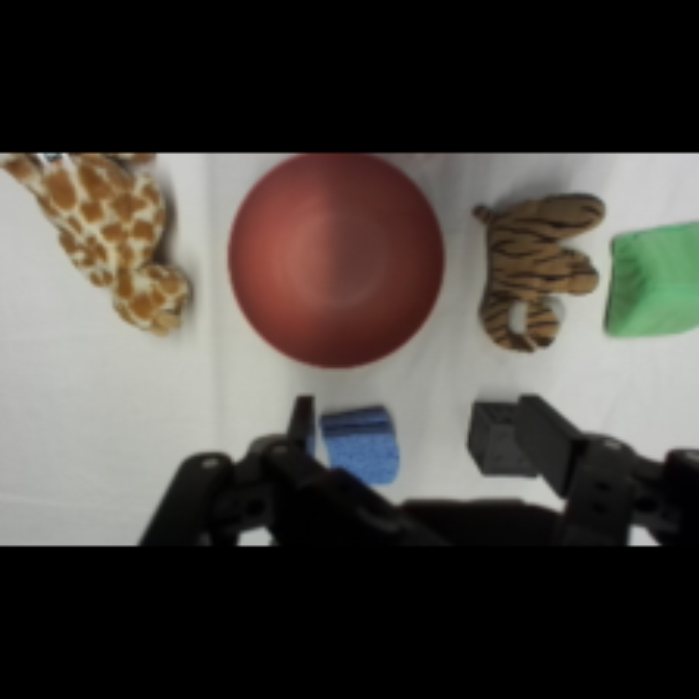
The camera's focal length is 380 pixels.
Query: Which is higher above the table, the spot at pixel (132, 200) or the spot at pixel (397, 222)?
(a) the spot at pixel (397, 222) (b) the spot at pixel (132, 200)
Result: (b) the spot at pixel (132, 200)
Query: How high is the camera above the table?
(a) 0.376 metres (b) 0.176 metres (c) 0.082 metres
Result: (a) 0.376 metres
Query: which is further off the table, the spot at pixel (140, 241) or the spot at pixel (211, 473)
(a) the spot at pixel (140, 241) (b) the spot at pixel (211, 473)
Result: (b) the spot at pixel (211, 473)
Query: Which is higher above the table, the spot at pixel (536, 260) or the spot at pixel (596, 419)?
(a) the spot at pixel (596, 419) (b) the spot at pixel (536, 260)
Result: (b) the spot at pixel (536, 260)
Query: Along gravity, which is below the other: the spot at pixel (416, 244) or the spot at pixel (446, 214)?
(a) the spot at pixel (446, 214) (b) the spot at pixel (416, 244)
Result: (a) the spot at pixel (446, 214)
